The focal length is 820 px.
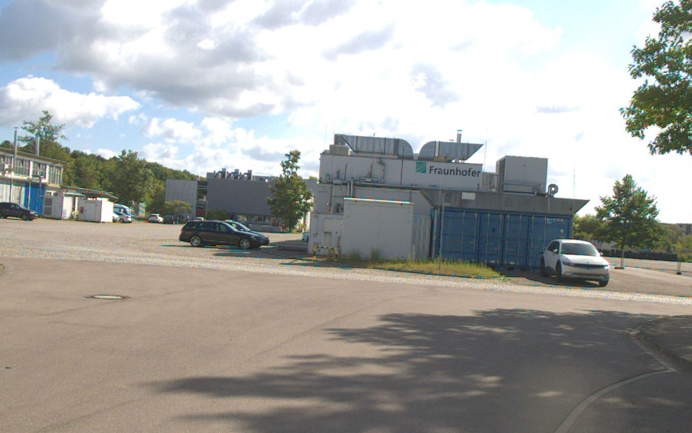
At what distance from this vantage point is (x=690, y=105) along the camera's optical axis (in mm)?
17772

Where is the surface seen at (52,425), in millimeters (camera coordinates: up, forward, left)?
(-1369, 5616, 2023)

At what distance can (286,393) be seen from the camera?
7.17 m

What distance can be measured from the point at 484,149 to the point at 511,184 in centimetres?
225

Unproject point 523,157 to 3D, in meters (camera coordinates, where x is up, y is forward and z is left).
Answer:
(2.93, 42.78, -9.22)

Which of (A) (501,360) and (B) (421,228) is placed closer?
(A) (501,360)

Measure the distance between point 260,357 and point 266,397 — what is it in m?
1.75

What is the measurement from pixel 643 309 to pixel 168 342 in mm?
13872

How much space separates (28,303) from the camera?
1223 centimetres

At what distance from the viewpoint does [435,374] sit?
8.57m

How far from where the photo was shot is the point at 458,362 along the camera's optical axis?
9.44m

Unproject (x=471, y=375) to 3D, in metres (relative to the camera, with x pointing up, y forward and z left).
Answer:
(-1.61, 8.69, -1.33)

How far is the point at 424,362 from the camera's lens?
9344mm

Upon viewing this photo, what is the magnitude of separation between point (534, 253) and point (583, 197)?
321cm

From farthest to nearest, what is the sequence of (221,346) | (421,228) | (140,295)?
(421,228) > (140,295) > (221,346)

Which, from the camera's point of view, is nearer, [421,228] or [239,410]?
[239,410]

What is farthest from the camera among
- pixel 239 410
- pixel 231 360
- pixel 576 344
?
pixel 576 344

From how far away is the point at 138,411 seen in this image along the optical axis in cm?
622

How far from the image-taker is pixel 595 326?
1418cm

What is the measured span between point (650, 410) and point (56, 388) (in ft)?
17.2

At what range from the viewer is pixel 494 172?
1849 inches

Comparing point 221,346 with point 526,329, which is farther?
point 526,329

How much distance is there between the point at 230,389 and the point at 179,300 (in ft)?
23.2
